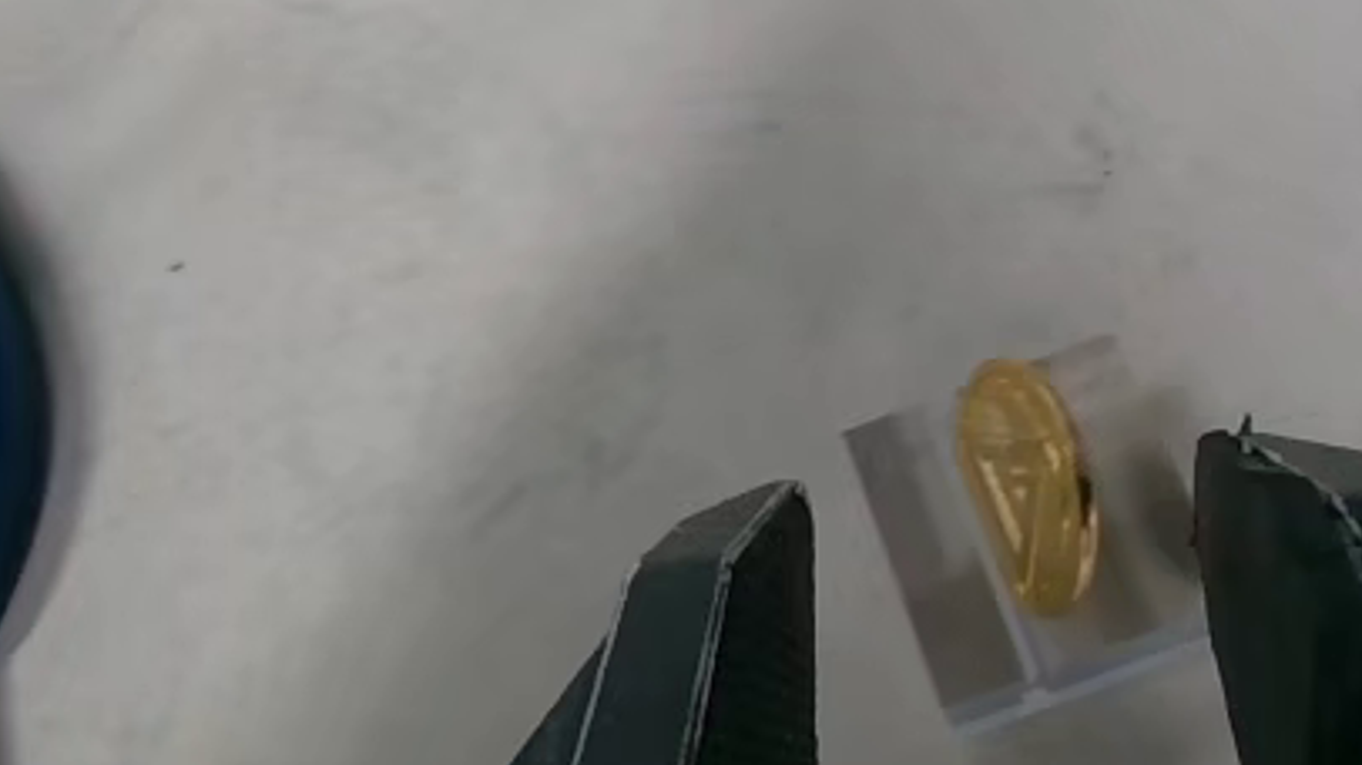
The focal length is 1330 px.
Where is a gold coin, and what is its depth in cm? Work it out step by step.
Pixel: (1018, 454)
Endpoints: (983, 367), (1080, 599)
Span in pixels = √((1080 - 983)² + (599 - 367)²) = 251 px
Actual span ≈ 2.5 cm
Distance from the camera = focal length · actual span / span in pixels = 1330 · 2.5 / 251 = 13.2 cm
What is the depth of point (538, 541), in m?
0.147
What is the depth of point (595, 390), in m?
0.153
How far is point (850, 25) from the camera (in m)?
0.171
